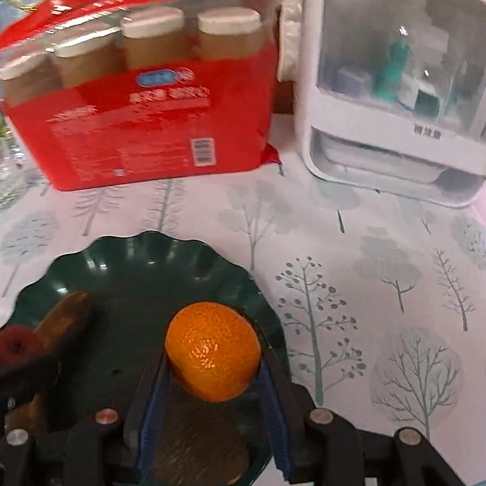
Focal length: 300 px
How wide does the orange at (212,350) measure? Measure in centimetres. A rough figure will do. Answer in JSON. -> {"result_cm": 3}
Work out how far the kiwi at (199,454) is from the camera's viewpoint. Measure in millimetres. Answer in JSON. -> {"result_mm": 138}
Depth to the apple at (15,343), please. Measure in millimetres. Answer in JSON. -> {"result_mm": 130}
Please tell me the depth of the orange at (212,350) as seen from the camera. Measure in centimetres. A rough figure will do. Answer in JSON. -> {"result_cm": 11}
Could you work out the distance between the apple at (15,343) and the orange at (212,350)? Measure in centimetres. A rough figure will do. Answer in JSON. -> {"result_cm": 10}
